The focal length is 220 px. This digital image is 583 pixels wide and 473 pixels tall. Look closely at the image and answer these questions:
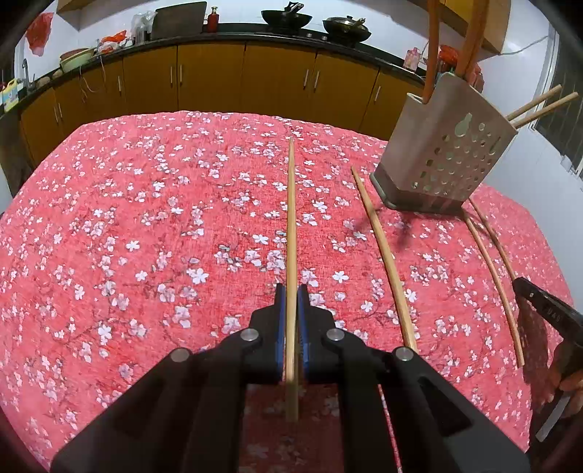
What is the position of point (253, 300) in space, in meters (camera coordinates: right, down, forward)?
(-0.022, 0.036, 0.125)

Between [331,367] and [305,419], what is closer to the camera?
[331,367]

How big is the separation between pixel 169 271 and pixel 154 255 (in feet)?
0.059

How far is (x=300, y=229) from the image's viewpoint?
16.6 cm

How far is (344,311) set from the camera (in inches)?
5.11

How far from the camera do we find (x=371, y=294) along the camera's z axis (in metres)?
0.141

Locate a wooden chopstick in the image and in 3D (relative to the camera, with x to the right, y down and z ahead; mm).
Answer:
(290, 226), at (0, -8, 160)

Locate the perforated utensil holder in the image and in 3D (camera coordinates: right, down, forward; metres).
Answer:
(448, 160), at (0.146, -0.071, 0.161)

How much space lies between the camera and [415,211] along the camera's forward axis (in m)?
0.214

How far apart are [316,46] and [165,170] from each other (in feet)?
3.888

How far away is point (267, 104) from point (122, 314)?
1.304 metres

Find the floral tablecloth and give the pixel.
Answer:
[146, 226]

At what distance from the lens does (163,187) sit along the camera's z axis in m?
0.169

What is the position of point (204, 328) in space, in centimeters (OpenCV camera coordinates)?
(-4.7, 4.9, 10.8)

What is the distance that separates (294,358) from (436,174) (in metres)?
0.198

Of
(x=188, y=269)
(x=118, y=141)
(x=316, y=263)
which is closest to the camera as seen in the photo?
(x=188, y=269)

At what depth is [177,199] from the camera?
0.163 meters

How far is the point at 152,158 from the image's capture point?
192 millimetres

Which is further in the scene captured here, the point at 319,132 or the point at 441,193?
the point at 319,132

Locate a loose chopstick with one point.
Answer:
(386,262)

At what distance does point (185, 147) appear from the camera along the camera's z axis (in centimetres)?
21.1
